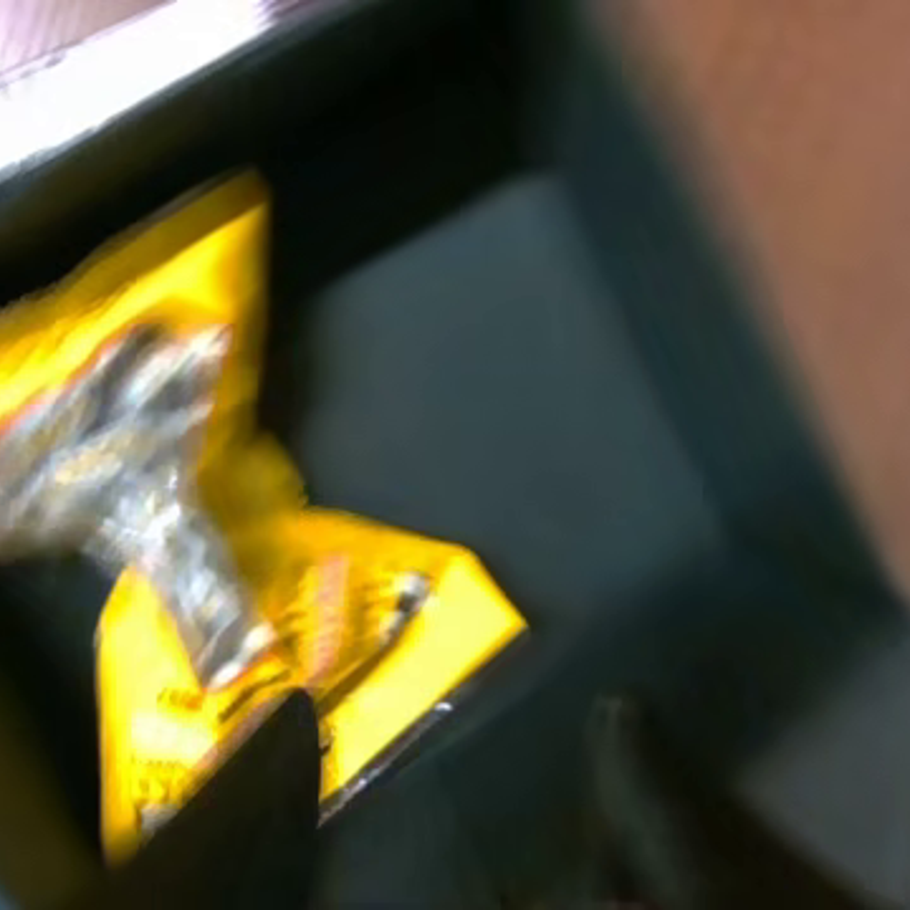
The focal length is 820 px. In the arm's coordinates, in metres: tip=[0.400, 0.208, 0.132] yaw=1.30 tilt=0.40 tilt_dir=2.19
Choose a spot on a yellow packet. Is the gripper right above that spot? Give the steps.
Yellow packet: pixel (385, 605)
Going straight down, the gripper lands at: (335, 539)
Error right in the image ≈ 0.012 m
Error up in the image ≈ -0.015 m
Image right, in the arm's axes = (cos(yaw), sin(yaw)) = (cos(1.30), sin(1.30)) = (0.267, 0.964)
Image up, in the arm's axes = (-sin(yaw), cos(yaw)) = (-0.964, 0.267)
Move = error right × image right + error up × image up = 0.012 × (0.267, 0.964) + (-0.015) × (-0.964, 0.267) = (0.018, 0.008) m
New position = tip + move = (0.400, 0.208) + (0.018, 0.008) = (0.418, 0.216) m
Distance to move = √(0.018² + 0.008²) = 0.01970 m
Lined up (within 0.02 m)? 0.01970 < 0.02, so yes
